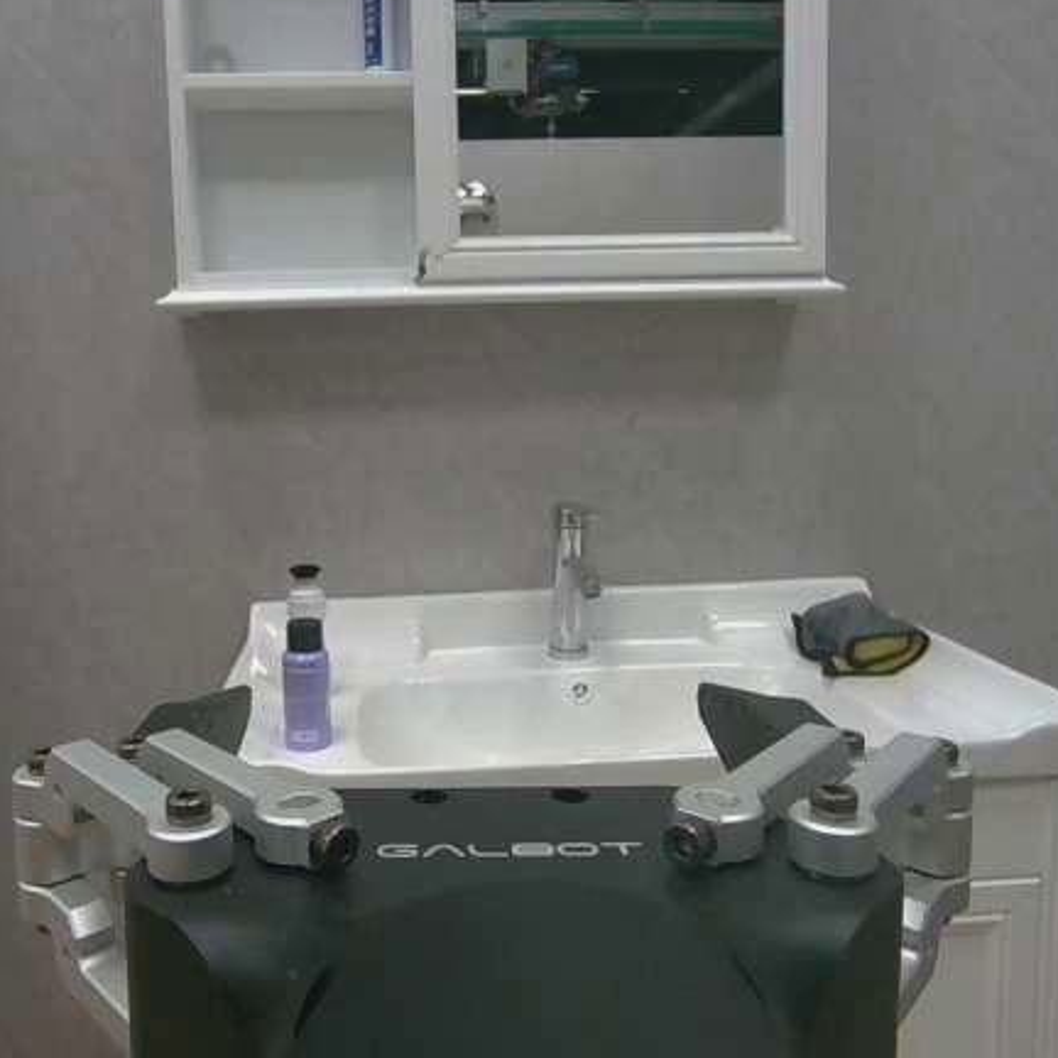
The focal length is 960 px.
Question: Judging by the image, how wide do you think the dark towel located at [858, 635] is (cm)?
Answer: ~14.8 cm

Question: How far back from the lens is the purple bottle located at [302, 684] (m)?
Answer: ~0.890 m

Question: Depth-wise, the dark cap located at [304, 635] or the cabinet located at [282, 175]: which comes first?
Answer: the dark cap

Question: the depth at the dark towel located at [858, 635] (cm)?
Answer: ~108.5 cm

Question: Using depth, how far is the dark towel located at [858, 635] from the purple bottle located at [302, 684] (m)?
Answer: ~0.637 m

